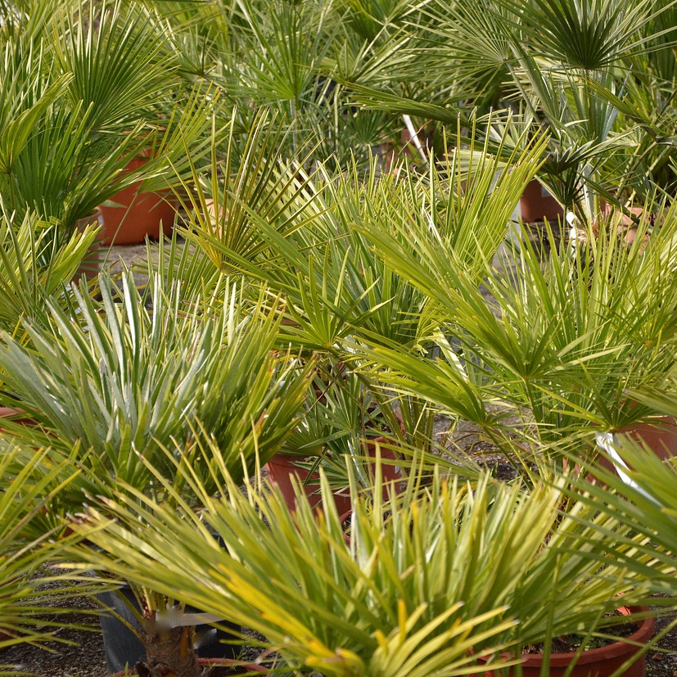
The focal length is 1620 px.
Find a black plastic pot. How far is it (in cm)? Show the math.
Pixel: (131, 642)
Endpoints: (101, 625), (240, 647)
Size in pixels = √((240 - 101)² + (647 - 625)²) = 141 px
Physical size ≈ 27.7 cm
Depth = focal length · physical size / size in pixels = 1620 · 27.7 / 141 = 318.3 cm
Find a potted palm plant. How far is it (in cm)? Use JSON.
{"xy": [568, 327], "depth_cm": 286.0}
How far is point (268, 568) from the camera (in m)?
2.204
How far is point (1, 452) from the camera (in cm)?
252.7
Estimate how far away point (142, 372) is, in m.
2.668
